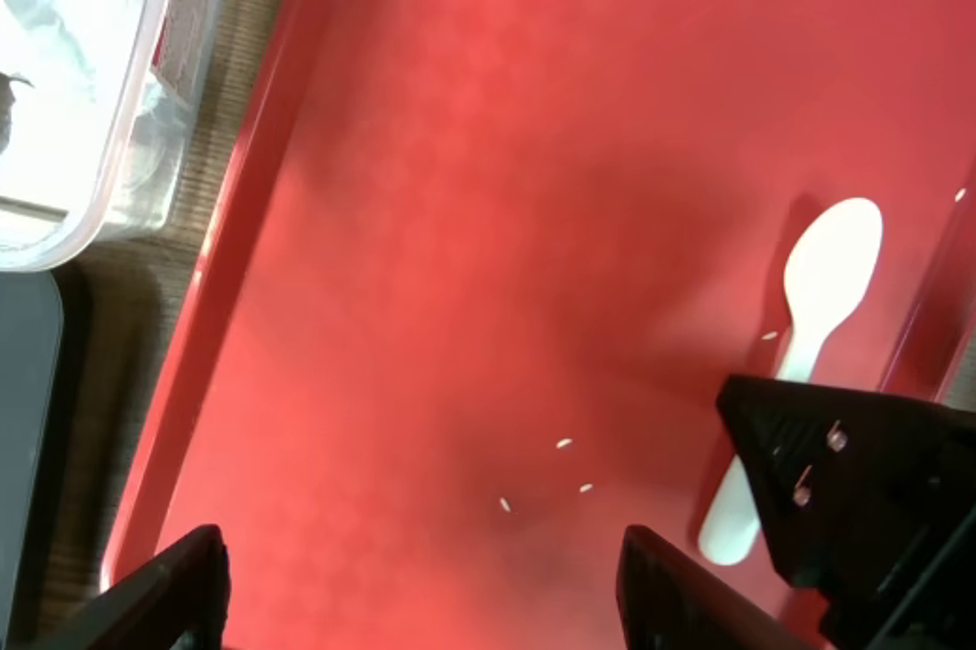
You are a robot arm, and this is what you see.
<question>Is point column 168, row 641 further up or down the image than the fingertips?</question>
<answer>Down.</answer>
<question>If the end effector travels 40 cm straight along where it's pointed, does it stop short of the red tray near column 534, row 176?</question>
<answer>No.</answer>
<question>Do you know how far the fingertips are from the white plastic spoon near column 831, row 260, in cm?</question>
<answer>23.3 cm.</answer>
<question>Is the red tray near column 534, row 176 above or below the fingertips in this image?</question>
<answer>Above.</answer>
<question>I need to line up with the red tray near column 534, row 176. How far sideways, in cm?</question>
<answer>4.1 cm to the right.</answer>
